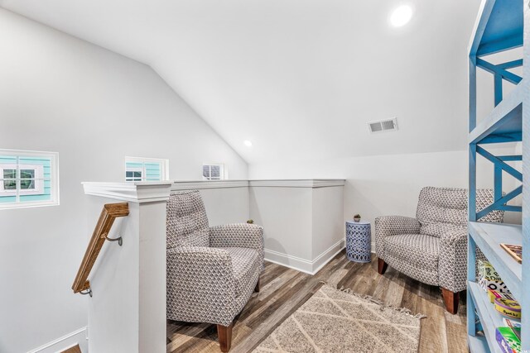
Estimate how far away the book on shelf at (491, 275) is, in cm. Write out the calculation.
Edges: (479, 259), (503, 293)
Real span ~ 22.9 cm
Span in pixels = sqrt((503 - 479)**2 + (293 - 259)**2) = 42 px
Focal length ~ 220 px
Distance from the camera = focal length * real span / span in pixels = 220 * 22.9 / 42 = 120.0 cm
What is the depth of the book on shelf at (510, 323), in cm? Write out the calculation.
Edges: (502, 321), (521, 325)
Real span ~ 8.0 cm
Span in pixels = sqrt((521 - 502)**2 + (325 - 321)**2) = 19 px
Distance from the camera = focal length * real span / span in pixels = 220 * 8.0 / 19 = 92.6 cm
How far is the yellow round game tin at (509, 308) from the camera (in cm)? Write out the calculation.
Edges: (493, 303), (521, 311)
Real span ~ 12.9 cm
Span in pixels = sqrt((521 - 493)**2 + (311 - 303)**2) = 29 px
Distance from the camera = focal length * real span / span in pixels = 220 * 12.9 / 29 = 97.9 cm
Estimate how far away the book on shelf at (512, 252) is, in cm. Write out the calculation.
Edges: (500, 243), (521, 263)
Real span ~ 11.0 cm
Span in pixels = sqrt((521 - 500)**2 + (263 - 243)**2) = 29 px
Distance from the camera = focal length * real span / span in pixels = 220 * 11.0 / 29 = 83.4 cm
